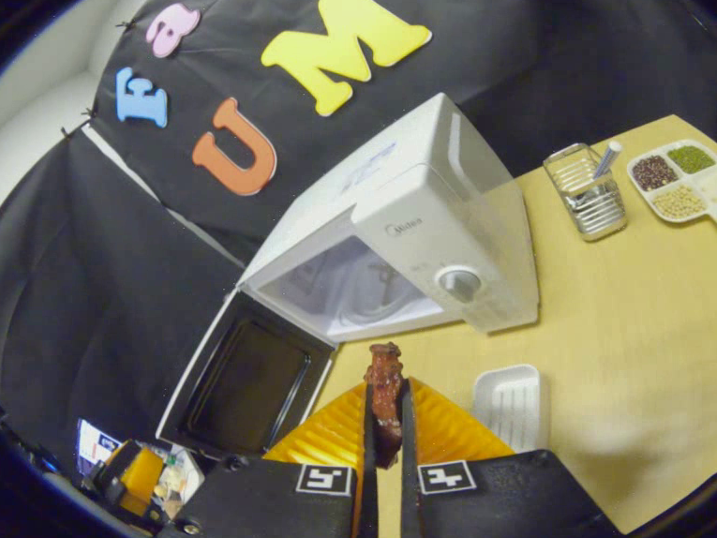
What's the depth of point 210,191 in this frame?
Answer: 0.966 metres from the camera.
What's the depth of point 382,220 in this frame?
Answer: 0.246 metres from the camera.
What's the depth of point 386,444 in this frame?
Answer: 0.102 metres from the camera.
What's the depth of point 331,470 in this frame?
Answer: 0.065 metres from the camera.
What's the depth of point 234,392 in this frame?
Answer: 0.422 metres from the camera.
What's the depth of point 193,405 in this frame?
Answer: 0.370 metres from the camera.
